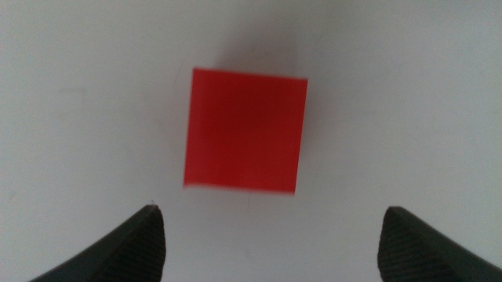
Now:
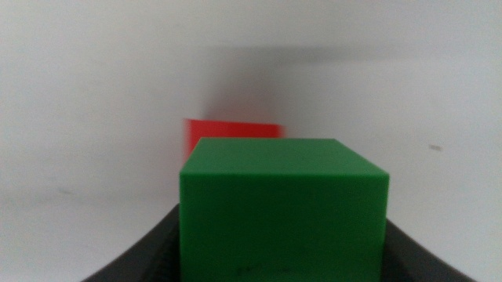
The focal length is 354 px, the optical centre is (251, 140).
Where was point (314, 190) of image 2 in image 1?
moved
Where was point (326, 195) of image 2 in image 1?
moved
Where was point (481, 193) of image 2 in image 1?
out of view
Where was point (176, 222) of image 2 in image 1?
on the gripper
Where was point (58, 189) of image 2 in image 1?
out of view
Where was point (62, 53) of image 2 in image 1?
out of view
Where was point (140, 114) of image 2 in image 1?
out of view
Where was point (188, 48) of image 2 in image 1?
out of view
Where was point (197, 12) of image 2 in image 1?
out of view
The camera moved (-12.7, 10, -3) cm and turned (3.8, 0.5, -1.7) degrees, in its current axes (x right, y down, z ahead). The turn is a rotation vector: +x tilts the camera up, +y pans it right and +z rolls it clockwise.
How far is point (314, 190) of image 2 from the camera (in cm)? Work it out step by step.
Same point in image 1: it moved, so can't triangulate
Estimated depth ~ 9.4 cm
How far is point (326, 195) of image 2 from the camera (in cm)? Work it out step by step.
Same point in image 1: it moved, so can't triangulate
Estimated depth ~ 9.4 cm
